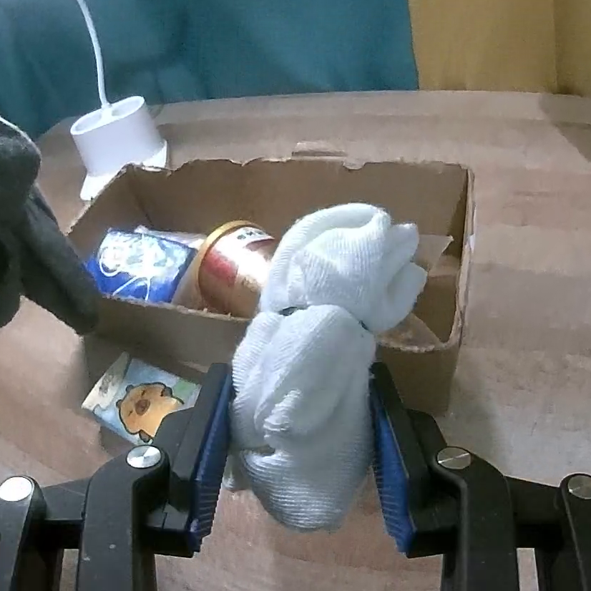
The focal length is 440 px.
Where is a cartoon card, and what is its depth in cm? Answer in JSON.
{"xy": [141, 399], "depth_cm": 21.8}
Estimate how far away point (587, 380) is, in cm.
19.2
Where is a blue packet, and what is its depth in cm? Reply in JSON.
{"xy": [139, 263], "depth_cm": 26.1}
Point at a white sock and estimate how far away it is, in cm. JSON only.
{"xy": [324, 319], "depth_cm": 10.5}
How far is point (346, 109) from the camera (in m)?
0.476
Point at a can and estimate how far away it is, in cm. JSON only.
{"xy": [231, 265], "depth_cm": 23.6}
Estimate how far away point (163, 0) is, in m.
0.469
